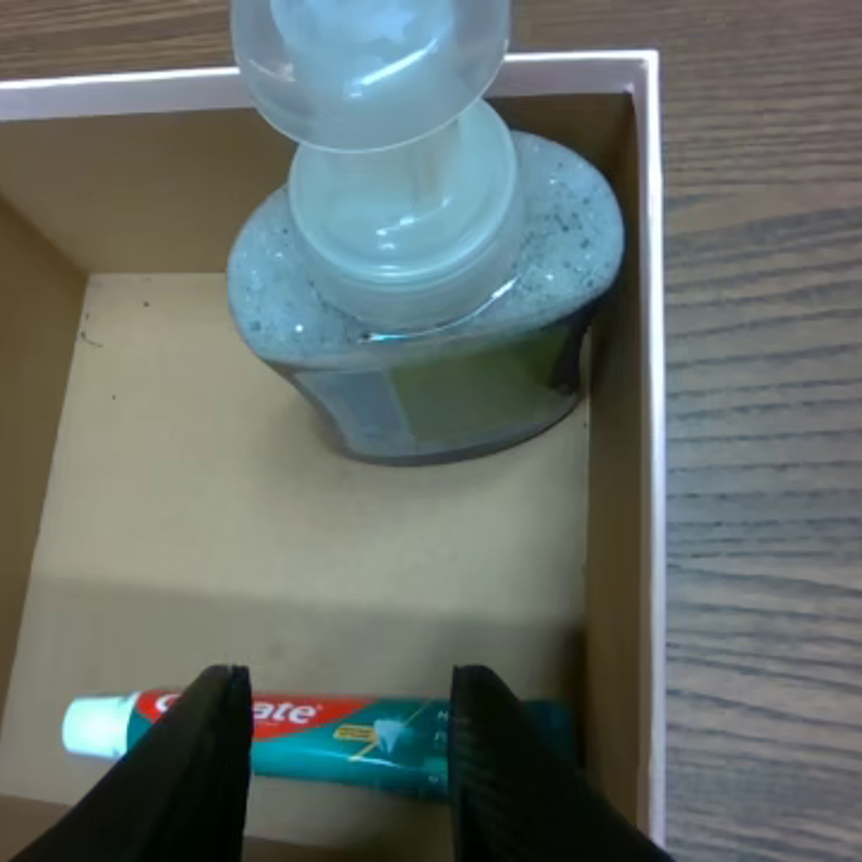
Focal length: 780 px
how far is the box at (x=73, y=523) away from the gripper tips
(in cm) Tell me briefly. Answer: Around 19.3 centimeters to the box.
